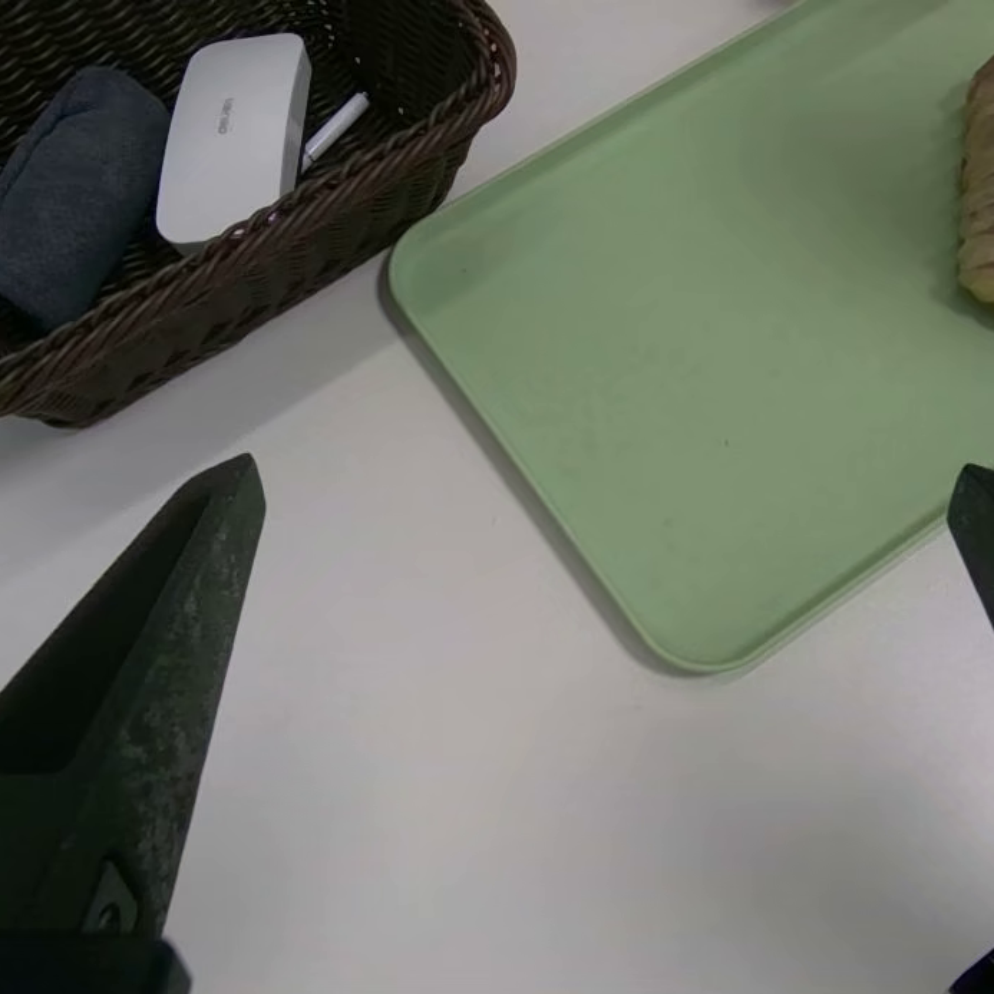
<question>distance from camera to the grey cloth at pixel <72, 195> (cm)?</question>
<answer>about 42.2 cm</answer>
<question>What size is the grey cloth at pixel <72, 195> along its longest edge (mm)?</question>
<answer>about 125 mm</answer>
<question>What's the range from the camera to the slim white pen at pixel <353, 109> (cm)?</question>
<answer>about 47.9 cm</answer>
